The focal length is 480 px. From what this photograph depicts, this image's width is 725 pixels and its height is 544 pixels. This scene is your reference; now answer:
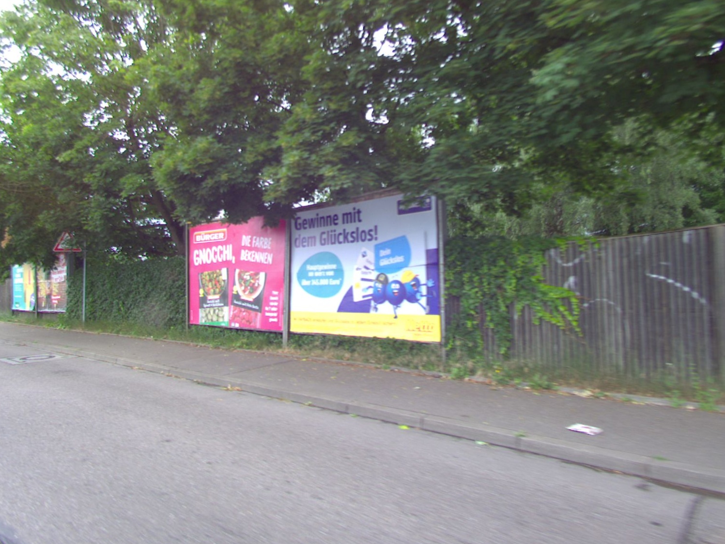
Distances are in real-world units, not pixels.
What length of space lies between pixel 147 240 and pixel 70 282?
366 centimetres

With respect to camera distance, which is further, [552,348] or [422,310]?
[422,310]

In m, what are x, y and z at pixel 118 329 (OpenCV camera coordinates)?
(-7.31, 1.68, 13.88)

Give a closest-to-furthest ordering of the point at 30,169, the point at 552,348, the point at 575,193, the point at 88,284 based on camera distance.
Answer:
1. the point at 552,348
2. the point at 575,193
3. the point at 30,169
4. the point at 88,284

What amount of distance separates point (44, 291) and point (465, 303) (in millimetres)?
18705

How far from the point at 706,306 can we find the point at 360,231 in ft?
17.1

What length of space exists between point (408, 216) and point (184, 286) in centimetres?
729

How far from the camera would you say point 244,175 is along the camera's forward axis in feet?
25.6

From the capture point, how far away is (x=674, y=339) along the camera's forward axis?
6.28 m

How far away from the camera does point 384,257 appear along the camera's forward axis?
28.7ft

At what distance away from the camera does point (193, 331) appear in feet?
40.0

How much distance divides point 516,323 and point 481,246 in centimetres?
124

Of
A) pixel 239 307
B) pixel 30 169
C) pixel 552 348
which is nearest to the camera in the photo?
pixel 552 348

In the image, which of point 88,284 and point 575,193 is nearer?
point 575,193

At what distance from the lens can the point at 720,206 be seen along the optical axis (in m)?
26.8

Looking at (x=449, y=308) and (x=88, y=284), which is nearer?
(x=449, y=308)

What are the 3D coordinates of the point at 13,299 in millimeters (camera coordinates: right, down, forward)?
(-16833, 1307, 21902)

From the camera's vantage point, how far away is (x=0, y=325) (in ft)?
68.6

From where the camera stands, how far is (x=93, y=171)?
12.2 meters

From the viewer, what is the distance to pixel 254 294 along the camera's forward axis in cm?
1089

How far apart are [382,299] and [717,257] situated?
4.66 meters

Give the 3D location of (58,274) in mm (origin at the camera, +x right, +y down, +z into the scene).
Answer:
(-12049, 115, 18169)

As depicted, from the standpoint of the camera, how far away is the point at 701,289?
6.16 m
